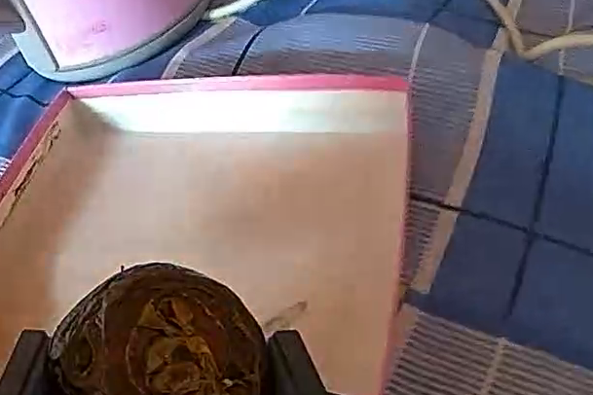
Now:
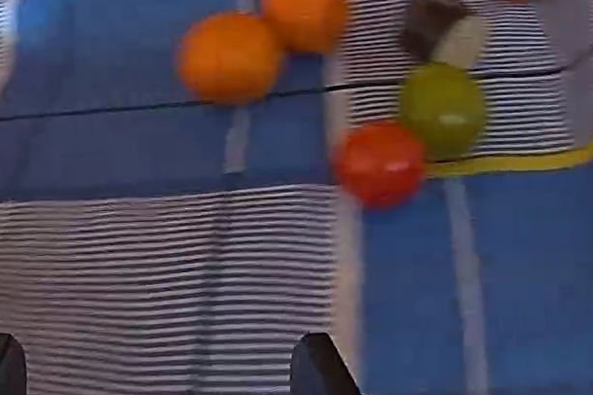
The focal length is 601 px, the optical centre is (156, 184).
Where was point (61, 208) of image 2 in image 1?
[563, 371]
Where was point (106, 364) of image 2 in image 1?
out of view
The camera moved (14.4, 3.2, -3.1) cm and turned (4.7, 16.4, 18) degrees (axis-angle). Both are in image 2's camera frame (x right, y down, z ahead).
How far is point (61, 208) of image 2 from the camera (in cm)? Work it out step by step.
Match in image 1: (563, 371)
Lens distortion: too large to triangulate
Depth ≈ 23.2 cm
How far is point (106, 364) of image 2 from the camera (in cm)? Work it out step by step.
Match in image 1: out of view, so can't triangulate
Depth ≈ 17.9 cm
